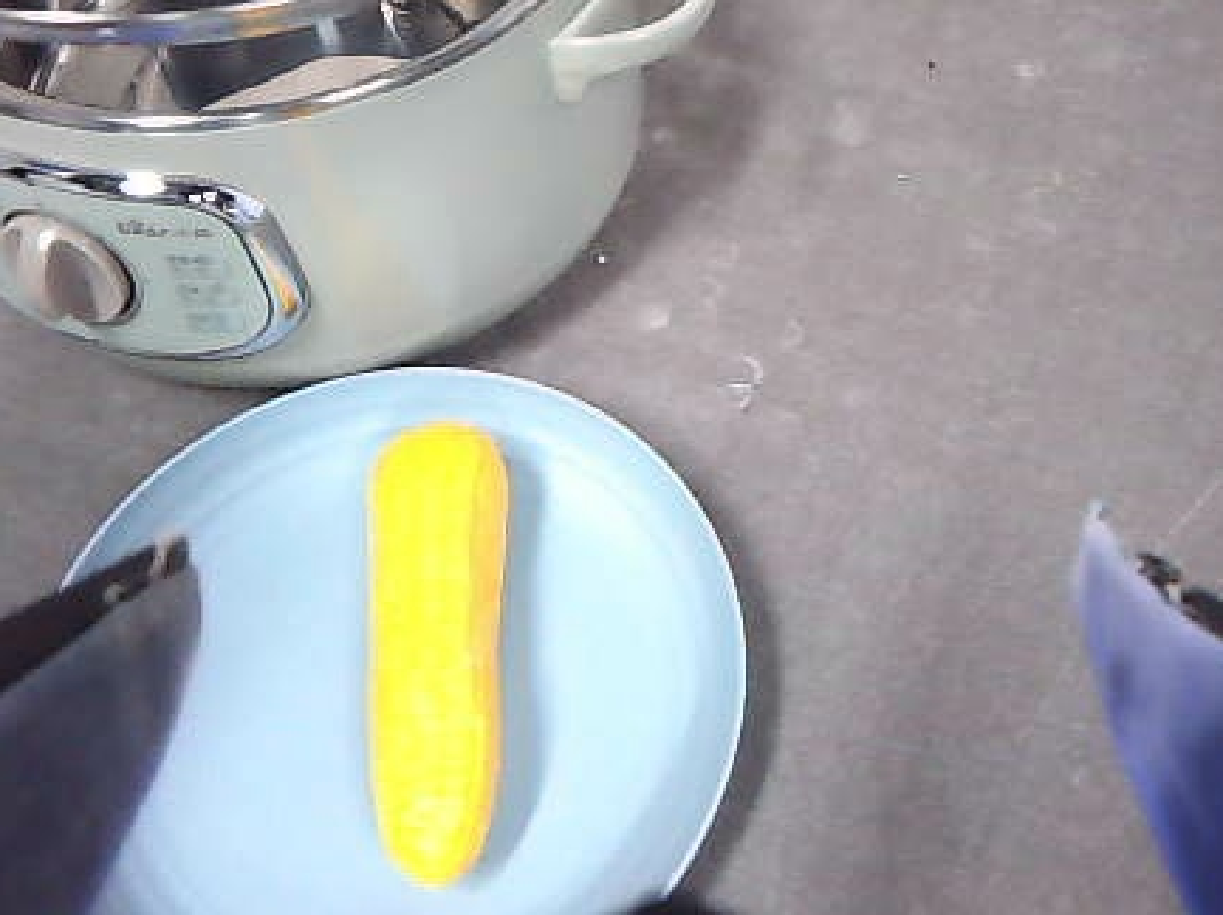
Q: The smooth yellow-orange oblong corn at (442, 478) — how long is it?
A: The actual length of the smooth yellow-orange oblong corn at (442, 478) is close to 13 centimeters.
Q: How much is the width of the smooth yellow-orange oblong corn at (442, 478)?
A: The breadth of the smooth yellow-orange oblong corn at (442, 478) is about 3 centimeters.
